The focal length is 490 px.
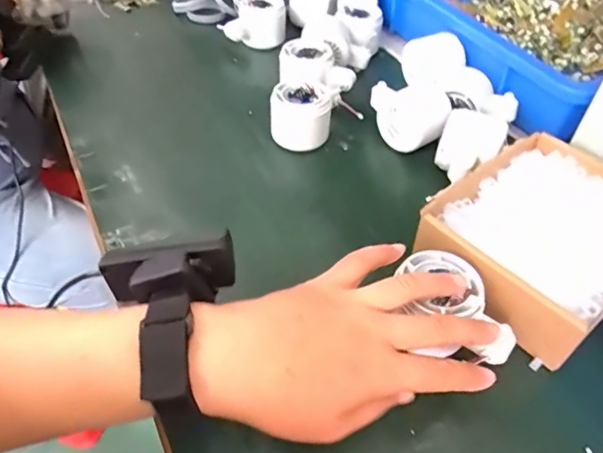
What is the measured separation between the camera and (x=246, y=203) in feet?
1.74

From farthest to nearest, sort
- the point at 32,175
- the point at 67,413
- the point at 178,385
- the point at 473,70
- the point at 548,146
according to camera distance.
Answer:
the point at 32,175, the point at 473,70, the point at 548,146, the point at 67,413, the point at 178,385

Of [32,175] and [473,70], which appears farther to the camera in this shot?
[32,175]

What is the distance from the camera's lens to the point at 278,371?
24.5 cm

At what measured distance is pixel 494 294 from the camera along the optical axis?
1.157ft

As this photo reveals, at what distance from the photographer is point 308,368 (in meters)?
0.25

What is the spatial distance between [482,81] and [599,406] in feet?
1.06

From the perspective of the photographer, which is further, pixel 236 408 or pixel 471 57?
pixel 471 57

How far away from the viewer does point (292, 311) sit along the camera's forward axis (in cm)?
27.0

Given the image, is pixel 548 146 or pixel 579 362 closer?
pixel 579 362

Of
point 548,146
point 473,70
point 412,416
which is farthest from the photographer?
point 473,70

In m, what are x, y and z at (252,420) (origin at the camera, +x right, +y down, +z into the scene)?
(-0.025, 0.097, 0.247)

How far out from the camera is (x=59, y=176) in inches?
32.40

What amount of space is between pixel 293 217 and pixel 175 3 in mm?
393

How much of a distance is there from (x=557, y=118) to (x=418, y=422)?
35.0 cm

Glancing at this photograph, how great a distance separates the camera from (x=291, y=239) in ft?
1.78

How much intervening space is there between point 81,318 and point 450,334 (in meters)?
0.20

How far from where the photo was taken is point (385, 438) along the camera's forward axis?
0.977ft

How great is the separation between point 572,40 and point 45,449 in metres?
1.16

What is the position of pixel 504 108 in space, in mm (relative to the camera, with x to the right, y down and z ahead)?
(199, -116, 483)

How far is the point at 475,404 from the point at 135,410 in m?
0.21

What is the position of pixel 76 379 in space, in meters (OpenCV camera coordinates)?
(-0.112, 0.076, 0.246)

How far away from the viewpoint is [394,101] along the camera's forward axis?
494 mm
